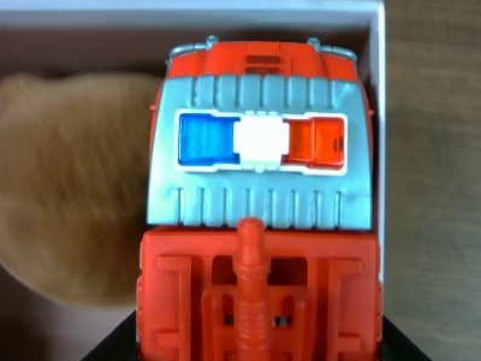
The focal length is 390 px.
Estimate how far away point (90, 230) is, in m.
0.13
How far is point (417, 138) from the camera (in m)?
0.20
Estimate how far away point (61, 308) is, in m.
0.20
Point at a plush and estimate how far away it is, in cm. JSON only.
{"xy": [64, 159], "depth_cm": 13.3}
